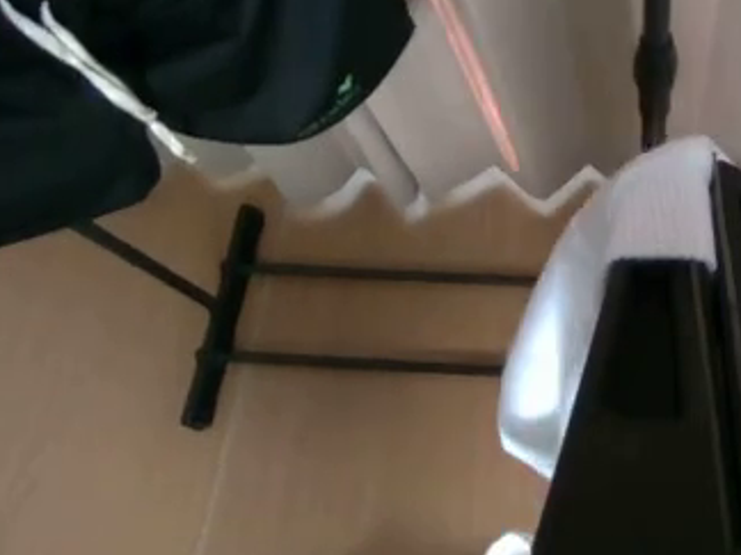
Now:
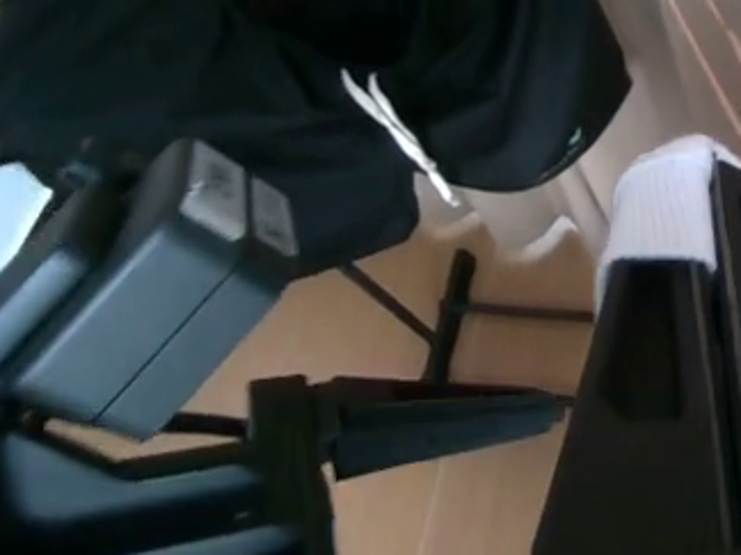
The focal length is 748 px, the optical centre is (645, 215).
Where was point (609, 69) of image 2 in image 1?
[377, 9]
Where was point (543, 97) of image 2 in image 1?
[298, 37]
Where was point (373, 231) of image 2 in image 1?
[99, 191]
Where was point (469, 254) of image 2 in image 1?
[256, 210]
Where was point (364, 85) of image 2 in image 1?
[36, 17]
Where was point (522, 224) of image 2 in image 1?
[314, 177]
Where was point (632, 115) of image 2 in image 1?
[423, 59]
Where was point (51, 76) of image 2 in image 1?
out of view
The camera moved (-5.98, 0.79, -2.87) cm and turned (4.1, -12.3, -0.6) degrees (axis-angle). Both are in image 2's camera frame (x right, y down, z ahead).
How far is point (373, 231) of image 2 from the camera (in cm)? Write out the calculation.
Match in image 1: (99, 191)
Lens distortion: too large to triangulate
Depth: about 81.0 cm
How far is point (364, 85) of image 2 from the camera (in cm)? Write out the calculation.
Match in image 1: (36, 17)
Lens distortion: too large to triangulate
Depth: about 59.1 cm
